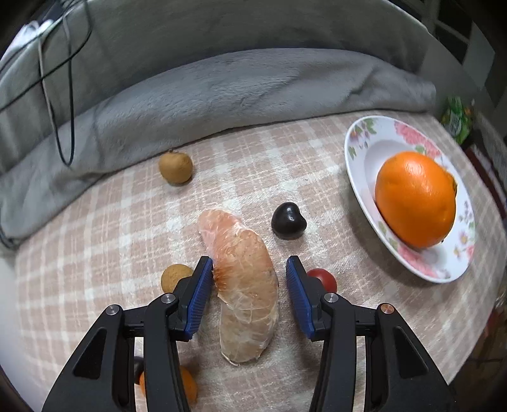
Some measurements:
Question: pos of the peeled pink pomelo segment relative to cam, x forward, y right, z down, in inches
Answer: (4.1, -0.1, 1.3)

